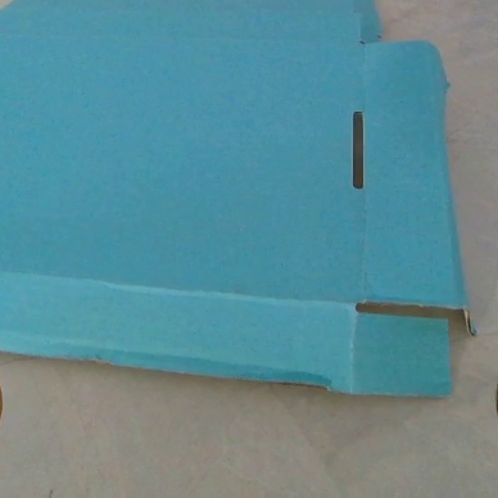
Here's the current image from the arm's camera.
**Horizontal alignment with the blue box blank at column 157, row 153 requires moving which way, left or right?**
Left

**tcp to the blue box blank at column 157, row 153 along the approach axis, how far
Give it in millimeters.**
122mm

